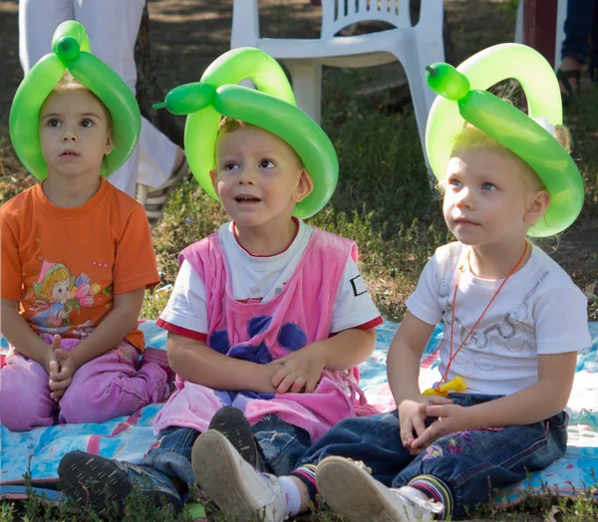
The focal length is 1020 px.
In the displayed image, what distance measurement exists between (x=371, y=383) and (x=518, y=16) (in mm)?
4695

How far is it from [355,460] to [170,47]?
7701mm

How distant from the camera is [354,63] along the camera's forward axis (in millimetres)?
5734

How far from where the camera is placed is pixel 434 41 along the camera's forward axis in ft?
17.3

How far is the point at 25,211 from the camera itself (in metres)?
3.39

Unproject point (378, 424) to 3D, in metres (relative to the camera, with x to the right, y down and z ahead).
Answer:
(0.22, 0.45, 2.82)

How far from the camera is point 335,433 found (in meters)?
2.72

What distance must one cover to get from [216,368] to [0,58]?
7.10 meters

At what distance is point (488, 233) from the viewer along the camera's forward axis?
8.96 ft

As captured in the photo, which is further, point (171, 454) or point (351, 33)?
point (351, 33)

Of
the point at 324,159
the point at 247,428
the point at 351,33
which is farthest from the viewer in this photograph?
the point at 351,33

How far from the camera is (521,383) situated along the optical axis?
2814mm

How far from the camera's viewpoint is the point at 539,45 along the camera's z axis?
717 cm

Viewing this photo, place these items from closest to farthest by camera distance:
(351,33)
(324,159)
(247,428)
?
(247,428)
(324,159)
(351,33)

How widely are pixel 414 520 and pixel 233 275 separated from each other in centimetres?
101

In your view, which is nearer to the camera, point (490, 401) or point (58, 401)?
point (490, 401)

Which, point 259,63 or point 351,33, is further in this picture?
point 351,33

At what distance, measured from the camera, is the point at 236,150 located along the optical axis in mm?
2969

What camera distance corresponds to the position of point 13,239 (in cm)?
338

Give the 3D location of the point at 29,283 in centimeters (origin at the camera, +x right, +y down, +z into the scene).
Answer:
(-89, 7, 338)

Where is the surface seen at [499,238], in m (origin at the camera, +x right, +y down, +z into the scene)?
(0.54, -0.06, 2.76)

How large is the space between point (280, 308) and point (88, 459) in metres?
0.79

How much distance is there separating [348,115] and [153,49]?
2.88 meters
